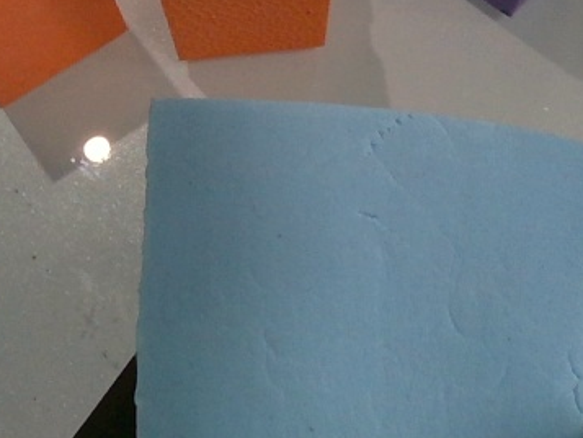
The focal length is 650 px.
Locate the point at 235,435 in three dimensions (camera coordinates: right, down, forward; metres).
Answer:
(-0.006, 0.023, 0.071)

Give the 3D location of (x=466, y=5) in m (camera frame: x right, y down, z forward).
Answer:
(0.073, -0.089, 0.268)

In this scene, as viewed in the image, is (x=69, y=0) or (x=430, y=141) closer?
(x=430, y=141)

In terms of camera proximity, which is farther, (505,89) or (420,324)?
(505,89)

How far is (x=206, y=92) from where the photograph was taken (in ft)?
0.832

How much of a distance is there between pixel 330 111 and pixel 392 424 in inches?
1.42

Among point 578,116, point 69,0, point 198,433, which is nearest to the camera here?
point 198,433

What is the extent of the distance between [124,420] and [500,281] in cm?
4.6

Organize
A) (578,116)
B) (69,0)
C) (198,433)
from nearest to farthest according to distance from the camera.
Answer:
1. (198,433)
2. (69,0)
3. (578,116)

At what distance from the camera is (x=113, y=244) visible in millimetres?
237

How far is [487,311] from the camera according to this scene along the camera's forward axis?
7.7 centimetres

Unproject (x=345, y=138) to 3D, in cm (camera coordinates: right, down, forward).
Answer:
(0.6, -1.0, 7.8)

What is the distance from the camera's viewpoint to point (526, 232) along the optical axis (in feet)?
0.259

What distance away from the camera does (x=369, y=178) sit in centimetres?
7.7

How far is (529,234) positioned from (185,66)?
0.202 m

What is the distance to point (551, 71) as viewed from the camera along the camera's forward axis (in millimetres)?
260

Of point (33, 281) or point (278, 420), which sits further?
point (33, 281)

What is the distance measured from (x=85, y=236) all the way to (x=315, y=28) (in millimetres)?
116

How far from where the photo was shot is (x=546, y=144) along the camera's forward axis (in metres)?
0.082

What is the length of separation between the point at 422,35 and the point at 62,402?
0.193 meters

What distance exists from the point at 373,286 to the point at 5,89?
0.211m

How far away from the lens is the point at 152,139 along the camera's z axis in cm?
7.6

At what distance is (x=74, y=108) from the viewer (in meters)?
0.252
